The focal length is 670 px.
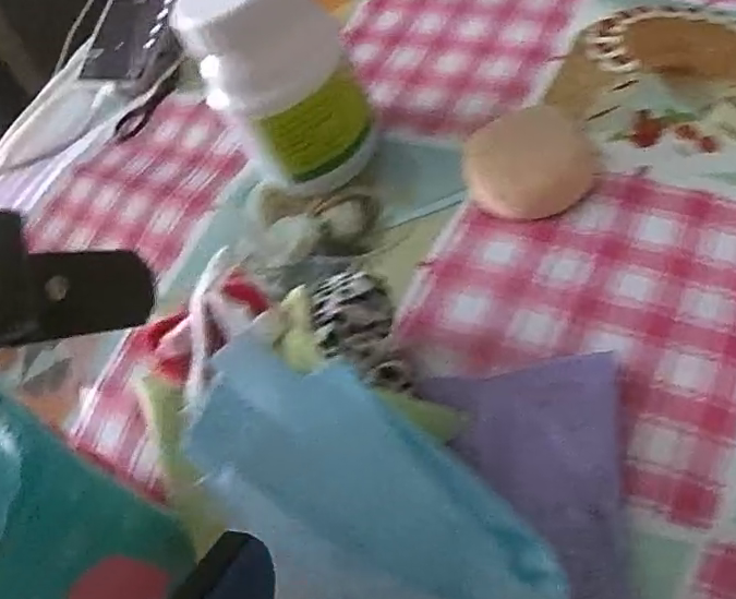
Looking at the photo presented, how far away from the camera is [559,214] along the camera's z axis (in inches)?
9.27

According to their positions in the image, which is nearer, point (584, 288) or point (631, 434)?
point (631, 434)

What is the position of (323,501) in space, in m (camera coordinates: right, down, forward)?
(-0.010, 0.039, 0.128)

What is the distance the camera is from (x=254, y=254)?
0.280 meters

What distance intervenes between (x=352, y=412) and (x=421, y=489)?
21mm

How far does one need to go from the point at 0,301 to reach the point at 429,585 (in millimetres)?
99

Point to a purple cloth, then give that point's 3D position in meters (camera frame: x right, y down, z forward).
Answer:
(545, 446), at (0.048, 0.040, 0.175)

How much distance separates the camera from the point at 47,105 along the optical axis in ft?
1.405

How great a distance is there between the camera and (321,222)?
27.8 cm

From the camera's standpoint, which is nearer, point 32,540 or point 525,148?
point 32,540

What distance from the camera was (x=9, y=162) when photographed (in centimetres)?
40.7

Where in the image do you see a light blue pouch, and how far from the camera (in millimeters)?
(371,499), 128 millimeters

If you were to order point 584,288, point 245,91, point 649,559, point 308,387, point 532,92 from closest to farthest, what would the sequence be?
point 308,387, point 649,559, point 584,288, point 245,91, point 532,92

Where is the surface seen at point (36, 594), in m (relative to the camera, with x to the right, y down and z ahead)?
(-0.091, 0.071, 0.147)

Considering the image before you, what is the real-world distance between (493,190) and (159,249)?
0.157m

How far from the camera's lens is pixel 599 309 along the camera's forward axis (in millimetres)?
208

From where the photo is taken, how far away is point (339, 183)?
280 millimetres

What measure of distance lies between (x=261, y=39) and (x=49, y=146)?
0.253m

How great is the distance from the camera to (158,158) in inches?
13.53
